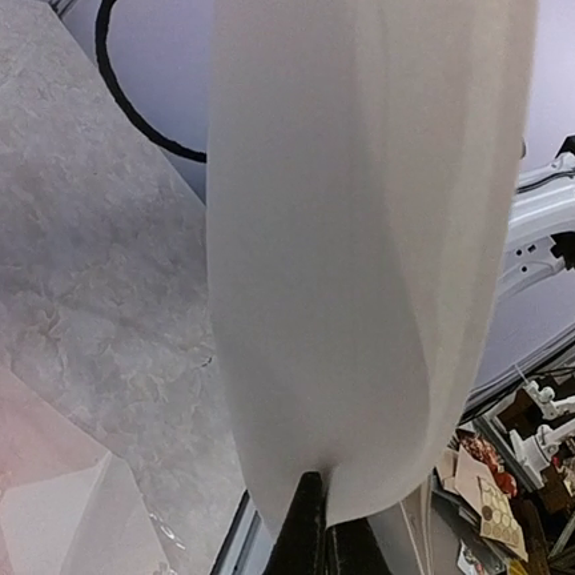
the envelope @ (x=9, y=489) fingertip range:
23 cm.
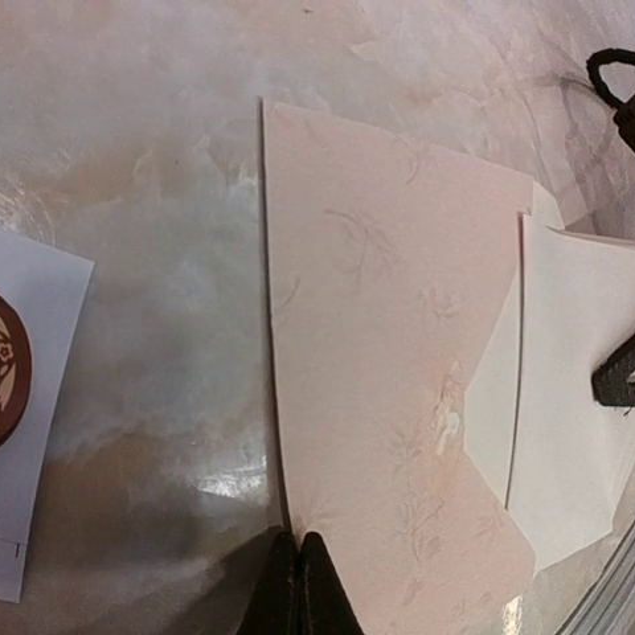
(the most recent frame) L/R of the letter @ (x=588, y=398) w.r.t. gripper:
Right.
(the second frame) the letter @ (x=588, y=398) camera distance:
17 cm.
